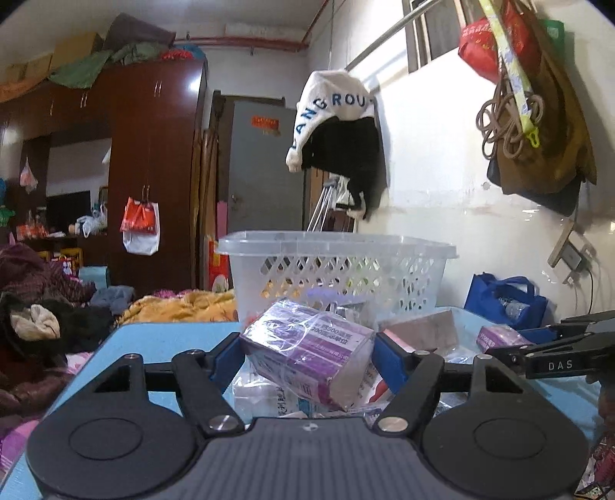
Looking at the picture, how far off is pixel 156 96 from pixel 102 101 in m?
0.559

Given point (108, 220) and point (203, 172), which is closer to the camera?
point (108, 220)

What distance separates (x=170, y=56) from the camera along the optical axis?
184.5 centimetres

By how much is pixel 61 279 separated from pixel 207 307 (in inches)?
32.81

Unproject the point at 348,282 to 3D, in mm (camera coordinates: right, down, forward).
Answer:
(43, 10, 303)

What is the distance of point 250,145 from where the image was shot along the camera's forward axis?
2571mm

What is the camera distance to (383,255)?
295 mm

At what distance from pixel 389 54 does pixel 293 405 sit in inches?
68.14

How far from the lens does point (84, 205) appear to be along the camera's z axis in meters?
2.129

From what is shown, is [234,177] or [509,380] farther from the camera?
[234,177]

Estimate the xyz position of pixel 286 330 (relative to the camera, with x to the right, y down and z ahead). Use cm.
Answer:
(-1.0, 2.7, 13.4)

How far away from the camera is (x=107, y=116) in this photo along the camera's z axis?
1809mm

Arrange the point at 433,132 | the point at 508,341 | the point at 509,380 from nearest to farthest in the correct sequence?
the point at 509,380 → the point at 508,341 → the point at 433,132

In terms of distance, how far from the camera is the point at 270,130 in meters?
2.596

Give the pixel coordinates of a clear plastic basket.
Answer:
[338,245]

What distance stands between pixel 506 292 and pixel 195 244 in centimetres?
238.2

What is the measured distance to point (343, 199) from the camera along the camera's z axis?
62.56 inches

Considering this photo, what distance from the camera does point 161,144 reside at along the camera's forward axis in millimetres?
2044
